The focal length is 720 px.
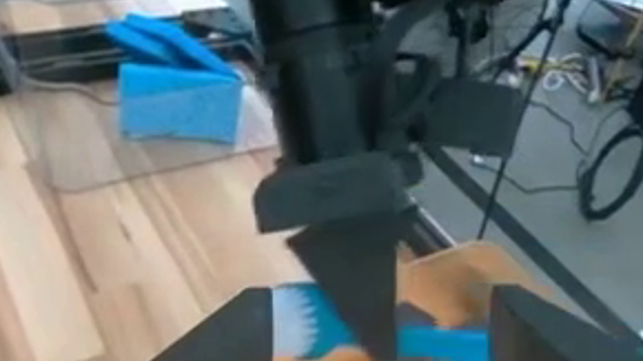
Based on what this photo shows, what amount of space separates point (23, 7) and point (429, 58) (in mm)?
562

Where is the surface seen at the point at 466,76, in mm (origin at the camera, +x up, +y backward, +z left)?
(48, -332, -67)

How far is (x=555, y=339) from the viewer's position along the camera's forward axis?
0.085 metres

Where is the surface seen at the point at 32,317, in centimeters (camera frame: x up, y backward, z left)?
(-9.1, -47.1, 19.1)

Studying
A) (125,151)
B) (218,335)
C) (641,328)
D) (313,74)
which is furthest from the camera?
(641,328)

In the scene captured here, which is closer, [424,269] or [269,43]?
[269,43]

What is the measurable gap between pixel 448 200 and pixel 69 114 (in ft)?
4.844

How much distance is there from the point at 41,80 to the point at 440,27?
1.544ft

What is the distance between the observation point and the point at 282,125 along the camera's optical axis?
13.05 inches

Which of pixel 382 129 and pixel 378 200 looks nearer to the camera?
pixel 378 200

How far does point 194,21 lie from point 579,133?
1903mm

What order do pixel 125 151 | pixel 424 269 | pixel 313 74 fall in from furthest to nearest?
pixel 125 151 > pixel 424 269 > pixel 313 74

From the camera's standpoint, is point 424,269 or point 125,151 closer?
point 424,269

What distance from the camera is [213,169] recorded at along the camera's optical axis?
62.1cm

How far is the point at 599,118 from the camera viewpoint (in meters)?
2.498

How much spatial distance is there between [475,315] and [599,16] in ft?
8.901

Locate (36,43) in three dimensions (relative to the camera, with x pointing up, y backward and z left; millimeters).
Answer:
(134, -701, 278)

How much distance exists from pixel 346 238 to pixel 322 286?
0.088 ft

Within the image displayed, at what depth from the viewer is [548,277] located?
183.4cm

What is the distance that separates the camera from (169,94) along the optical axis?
0.600 meters

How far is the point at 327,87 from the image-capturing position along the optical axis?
31.8cm

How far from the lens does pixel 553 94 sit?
2596 millimetres

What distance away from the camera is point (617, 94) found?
2599 millimetres
